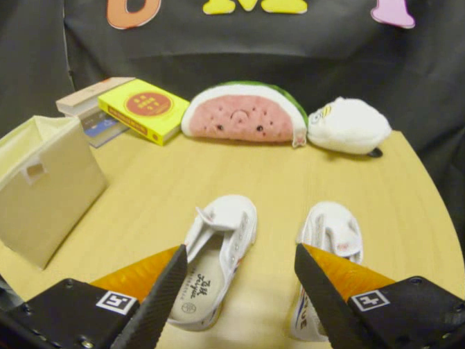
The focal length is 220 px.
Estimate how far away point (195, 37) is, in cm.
66.4
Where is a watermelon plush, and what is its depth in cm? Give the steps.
Location: (247, 112)
Edge pixels: (189, 106), (306, 116)
Size in the image = √((306 - 189)² + (116 - 106)²) = 117 px
Real size ≈ 26.3 cm
Depth = focal length × real size / size in the image = 220 × 26.3 / 117 = 49.5 cm
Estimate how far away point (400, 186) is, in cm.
36.9
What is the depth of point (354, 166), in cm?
43.9
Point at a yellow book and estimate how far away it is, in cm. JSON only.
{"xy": [148, 108], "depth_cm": 54.4}
